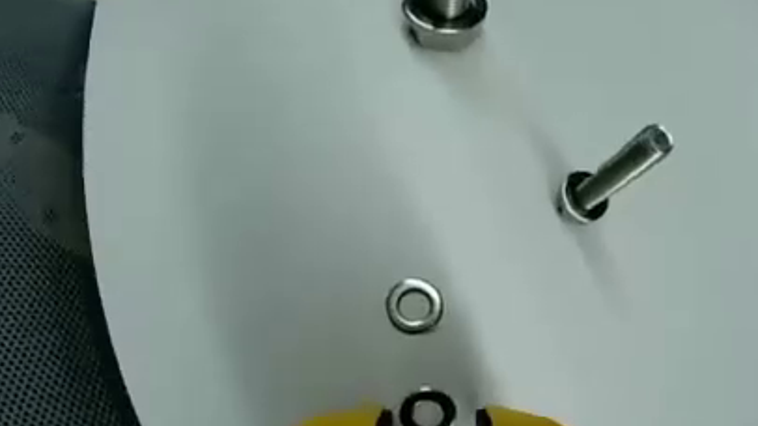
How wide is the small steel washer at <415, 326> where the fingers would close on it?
1.9 centimeters
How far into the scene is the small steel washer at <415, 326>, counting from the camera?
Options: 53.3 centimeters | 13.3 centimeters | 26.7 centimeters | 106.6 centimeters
13.3 centimeters
